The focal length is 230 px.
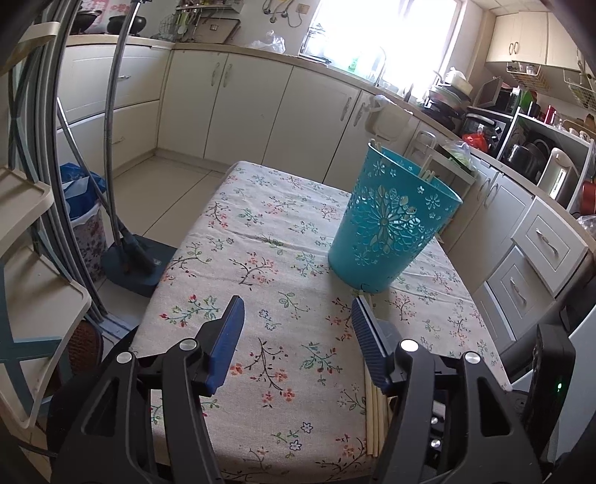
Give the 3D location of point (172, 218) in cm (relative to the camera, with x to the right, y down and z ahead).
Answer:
(-55.6, -10.7, 92.1)

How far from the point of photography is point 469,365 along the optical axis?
2.25 inches

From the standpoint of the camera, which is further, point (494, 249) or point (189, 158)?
point (189, 158)

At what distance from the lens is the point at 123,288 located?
57.0 centimetres

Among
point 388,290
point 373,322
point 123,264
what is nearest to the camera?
point 373,322

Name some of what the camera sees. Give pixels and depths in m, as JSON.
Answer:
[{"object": "chopsticks", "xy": [374, 406], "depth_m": 0.160}, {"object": "mop stand", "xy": [130, 261], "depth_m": 0.556}]

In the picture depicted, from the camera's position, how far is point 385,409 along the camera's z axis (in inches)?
6.27

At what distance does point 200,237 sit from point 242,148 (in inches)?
44.90

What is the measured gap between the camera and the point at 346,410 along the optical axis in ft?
0.503

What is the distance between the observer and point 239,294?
0.219m

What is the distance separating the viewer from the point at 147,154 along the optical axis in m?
1.185

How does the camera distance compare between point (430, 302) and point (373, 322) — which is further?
point (430, 302)

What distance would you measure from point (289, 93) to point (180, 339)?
123.0 centimetres

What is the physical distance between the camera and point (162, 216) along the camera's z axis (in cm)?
90.3

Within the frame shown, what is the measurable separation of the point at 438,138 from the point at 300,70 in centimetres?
85.8

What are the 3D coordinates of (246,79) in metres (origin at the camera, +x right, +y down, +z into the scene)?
(-0.273, -0.877, 0.988)

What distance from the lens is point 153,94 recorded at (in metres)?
0.943

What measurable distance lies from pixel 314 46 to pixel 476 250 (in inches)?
68.10
